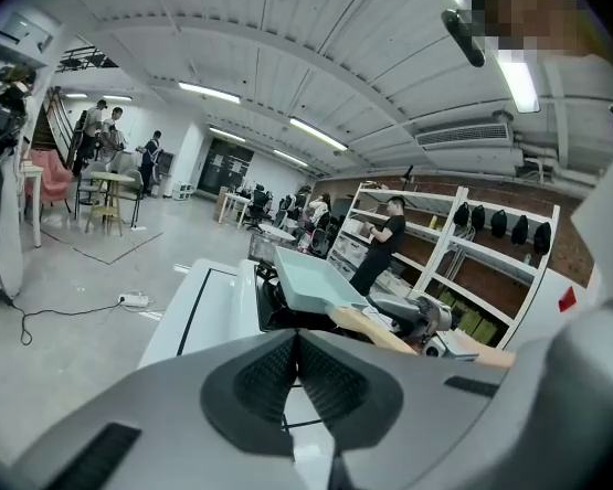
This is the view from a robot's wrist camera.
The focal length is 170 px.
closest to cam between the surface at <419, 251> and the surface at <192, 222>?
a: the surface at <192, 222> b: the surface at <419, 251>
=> b
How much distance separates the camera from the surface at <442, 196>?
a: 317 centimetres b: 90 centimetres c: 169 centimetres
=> c
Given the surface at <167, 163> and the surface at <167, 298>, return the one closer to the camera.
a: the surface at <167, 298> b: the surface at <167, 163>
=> a
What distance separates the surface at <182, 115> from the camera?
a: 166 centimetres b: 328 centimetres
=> b
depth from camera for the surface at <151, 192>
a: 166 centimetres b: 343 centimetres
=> b
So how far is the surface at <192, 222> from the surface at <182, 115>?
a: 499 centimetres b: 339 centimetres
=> b
